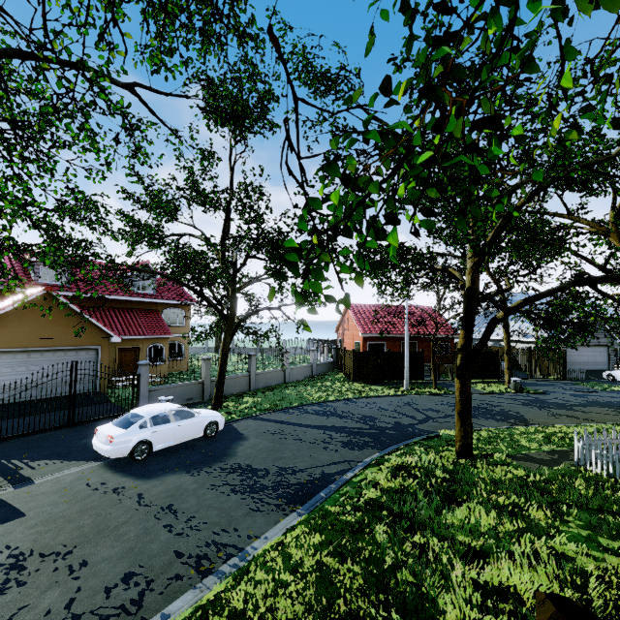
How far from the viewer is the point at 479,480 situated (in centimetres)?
848

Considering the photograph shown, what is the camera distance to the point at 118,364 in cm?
2209

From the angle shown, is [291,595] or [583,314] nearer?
[291,595]

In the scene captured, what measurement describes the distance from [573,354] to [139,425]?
37.5 m

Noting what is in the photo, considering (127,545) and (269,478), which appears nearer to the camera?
(127,545)

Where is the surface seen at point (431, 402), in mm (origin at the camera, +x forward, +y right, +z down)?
(19000, 7452, 5670)

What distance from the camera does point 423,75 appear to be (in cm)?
201

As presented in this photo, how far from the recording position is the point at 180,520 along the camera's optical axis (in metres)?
7.12

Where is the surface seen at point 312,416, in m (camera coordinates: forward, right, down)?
(15.67, 0.12, 5.36)

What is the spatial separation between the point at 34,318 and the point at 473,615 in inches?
780

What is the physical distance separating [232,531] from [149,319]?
71.5 feet

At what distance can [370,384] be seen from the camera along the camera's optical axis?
80.5 feet

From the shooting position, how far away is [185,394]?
1736 centimetres

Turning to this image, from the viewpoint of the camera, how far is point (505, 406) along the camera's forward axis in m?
18.3

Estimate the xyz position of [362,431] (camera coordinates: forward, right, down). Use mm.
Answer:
(13461, 2293, 5279)

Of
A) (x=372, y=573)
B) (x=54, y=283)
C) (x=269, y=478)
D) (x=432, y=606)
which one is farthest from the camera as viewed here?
(x=54, y=283)

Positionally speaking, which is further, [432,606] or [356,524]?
[356,524]

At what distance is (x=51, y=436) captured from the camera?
11.9m

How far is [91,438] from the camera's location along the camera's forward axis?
11.8 metres

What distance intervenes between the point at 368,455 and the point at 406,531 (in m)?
4.15

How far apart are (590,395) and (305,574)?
25.8 m

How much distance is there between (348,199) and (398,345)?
30587 millimetres

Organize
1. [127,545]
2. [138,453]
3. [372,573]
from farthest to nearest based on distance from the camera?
[138,453] → [127,545] → [372,573]
